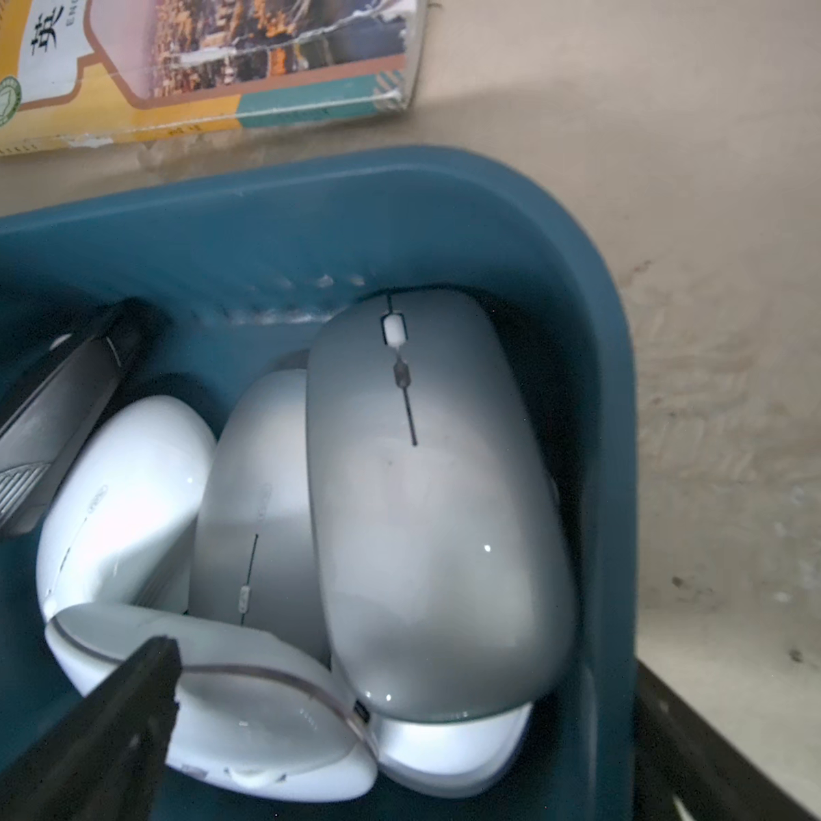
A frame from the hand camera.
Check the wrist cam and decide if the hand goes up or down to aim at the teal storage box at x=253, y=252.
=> Up
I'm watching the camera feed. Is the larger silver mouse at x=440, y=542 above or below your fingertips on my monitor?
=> Above
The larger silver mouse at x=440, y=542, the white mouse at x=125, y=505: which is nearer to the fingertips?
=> The larger silver mouse
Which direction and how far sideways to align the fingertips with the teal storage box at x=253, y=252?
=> Left by 4.0 centimeters
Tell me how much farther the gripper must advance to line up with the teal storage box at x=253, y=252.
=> 8.4 centimeters
